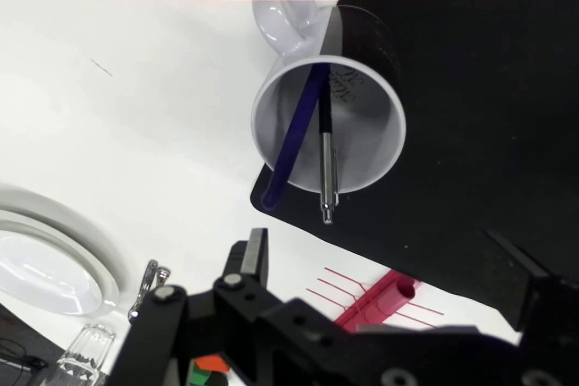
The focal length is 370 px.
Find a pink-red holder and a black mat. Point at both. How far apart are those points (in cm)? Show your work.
Pink-red holder: pixel (380, 301), depth ≈ 44.4 cm
Black mat: pixel (470, 137), depth ≈ 30.6 cm
Gap in the image plane ≈ 17.8 cm
Depth gap = 44.4 − 30.6 = 13.8 cm
Distance = √(gap in the image plane² + depth gap²) = √(17.8² + 13.8²) = 22.5 cm
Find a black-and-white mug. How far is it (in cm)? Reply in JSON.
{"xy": [371, 131], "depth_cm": 26.5}
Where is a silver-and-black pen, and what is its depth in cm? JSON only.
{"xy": [327, 164], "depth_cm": 23.4}
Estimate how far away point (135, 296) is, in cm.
57.2
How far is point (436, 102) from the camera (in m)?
0.292
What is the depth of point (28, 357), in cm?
280.5
